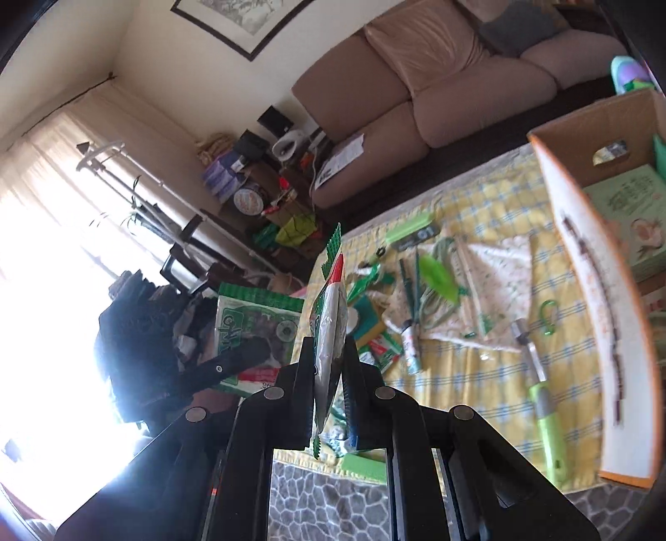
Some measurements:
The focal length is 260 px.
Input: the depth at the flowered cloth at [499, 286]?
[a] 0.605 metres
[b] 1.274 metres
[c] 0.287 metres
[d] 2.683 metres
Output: [c] 0.287 metres
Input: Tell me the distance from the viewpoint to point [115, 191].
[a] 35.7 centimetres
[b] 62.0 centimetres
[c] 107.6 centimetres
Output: [c] 107.6 centimetres
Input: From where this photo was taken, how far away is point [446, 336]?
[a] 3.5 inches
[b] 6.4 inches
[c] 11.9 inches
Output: [c] 11.9 inches
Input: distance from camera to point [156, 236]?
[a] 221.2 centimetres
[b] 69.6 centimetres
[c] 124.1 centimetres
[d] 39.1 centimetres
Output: [c] 124.1 centimetres
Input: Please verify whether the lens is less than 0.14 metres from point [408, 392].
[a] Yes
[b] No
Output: [b] No
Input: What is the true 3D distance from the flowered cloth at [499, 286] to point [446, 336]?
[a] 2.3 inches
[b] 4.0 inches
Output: [b] 4.0 inches
